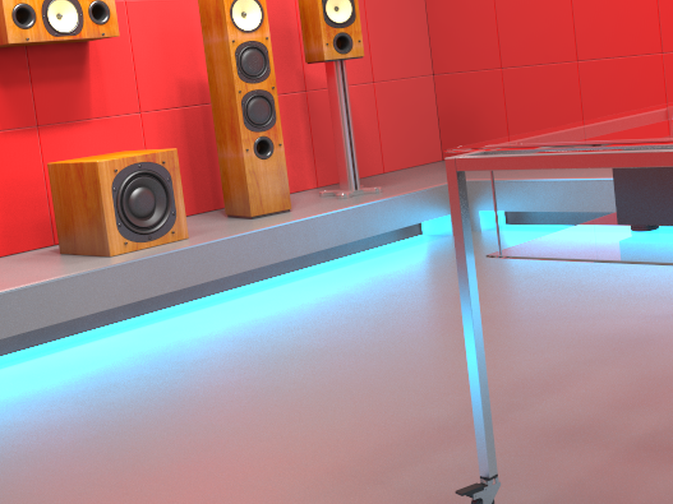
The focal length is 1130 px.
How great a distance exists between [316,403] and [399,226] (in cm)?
223

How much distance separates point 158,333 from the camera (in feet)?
13.4

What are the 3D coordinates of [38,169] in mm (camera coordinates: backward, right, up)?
(-4785, -1216, 346)

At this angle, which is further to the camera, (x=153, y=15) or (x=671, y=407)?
(x=153, y=15)

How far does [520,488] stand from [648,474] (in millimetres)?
253

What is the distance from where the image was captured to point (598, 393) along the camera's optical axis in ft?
9.03

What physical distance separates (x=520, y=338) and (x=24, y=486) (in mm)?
1440

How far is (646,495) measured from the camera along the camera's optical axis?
2.12 meters

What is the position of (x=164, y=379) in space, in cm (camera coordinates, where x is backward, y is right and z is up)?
(-345, -50, -37)

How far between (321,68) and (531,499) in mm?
3960

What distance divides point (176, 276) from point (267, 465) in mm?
1822

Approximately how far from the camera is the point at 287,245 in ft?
15.4

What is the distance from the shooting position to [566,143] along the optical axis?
187cm

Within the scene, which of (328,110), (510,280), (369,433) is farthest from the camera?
(328,110)

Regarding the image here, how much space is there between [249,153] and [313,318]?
3.71ft

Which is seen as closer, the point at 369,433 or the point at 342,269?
the point at 369,433

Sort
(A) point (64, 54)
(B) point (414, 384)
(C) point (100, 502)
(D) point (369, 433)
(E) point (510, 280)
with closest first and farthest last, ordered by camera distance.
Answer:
(C) point (100, 502) → (D) point (369, 433) → (B) point (414, 384) → (E) point (510, 280) → (A) point (64, 54)

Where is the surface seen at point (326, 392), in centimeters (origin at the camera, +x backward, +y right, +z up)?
(-309, -2, -37)

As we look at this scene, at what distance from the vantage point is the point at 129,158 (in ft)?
14.3

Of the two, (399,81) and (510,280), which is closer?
(510,280)

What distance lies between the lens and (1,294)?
384 centimetres

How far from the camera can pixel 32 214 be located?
478 centimetres

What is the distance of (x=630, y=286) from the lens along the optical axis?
384 centimetres
